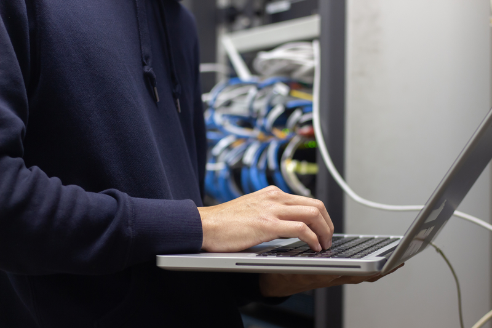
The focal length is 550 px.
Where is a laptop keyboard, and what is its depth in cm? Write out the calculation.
Position in the image: (335, 250)
Edges: (257, 255), (398, 239)
Size in pixels = sqrt((398 - 257)^2 + (255 - 239)^2) = 142 px
Physical size ≈ 15.5 cm
Distance from the camera = focal length * physical size / size in pixels = 550 * 15.5 / 142 = 60.0 cm
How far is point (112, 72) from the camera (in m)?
0.627
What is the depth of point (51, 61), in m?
0.586
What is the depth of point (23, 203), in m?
0.493
